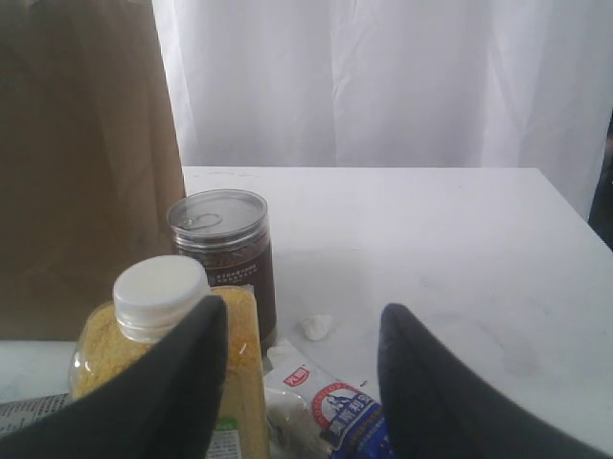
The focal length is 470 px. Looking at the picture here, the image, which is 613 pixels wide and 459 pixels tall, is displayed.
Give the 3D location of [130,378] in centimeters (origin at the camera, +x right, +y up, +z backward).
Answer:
(-2.9, -2.8, -7.8)

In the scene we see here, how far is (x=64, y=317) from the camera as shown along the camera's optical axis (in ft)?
1.337

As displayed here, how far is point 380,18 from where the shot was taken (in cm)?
68.0

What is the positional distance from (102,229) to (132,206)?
2.9cm

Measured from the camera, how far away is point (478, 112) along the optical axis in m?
0.714

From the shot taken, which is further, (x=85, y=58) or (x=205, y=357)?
(x=85, y=58)

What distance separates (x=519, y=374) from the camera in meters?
0.348

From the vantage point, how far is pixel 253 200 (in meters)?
0.364

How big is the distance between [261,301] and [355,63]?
1.545 feet

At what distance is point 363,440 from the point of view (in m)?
0.257

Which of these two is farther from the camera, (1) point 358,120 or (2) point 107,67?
(1) point 358,120

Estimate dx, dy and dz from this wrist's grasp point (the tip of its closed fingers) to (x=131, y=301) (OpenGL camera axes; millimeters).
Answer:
(-68, -5, -66)

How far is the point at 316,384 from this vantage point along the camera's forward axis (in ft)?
0.971

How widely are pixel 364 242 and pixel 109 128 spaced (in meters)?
0.298

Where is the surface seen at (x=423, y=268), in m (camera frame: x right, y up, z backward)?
(0.119, -0.061, -0.478)

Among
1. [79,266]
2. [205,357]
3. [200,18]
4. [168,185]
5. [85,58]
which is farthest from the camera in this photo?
[200,18]

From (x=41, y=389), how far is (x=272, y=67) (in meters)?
0.537

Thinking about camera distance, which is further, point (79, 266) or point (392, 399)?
point (79, 266)

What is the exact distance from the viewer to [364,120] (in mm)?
750

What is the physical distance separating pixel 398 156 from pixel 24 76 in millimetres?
568

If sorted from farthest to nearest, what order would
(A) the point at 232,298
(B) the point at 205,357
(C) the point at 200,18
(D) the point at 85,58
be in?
(C) the point at 200,18
(D) the point at 85,58
(A) the point at 232,298
(B) the point at 205,357

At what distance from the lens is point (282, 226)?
0.580 metres

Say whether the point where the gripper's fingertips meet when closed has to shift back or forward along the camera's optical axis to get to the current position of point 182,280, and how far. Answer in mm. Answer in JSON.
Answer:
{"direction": "forward", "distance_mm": 79}

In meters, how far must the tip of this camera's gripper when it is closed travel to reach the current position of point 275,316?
0.277

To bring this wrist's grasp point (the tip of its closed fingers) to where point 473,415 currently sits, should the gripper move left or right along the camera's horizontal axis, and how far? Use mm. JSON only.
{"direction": "right", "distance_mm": 26}

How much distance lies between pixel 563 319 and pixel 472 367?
0.337ft

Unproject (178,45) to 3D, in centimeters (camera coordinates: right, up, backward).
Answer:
(-19.8, 25.5, -74.3)
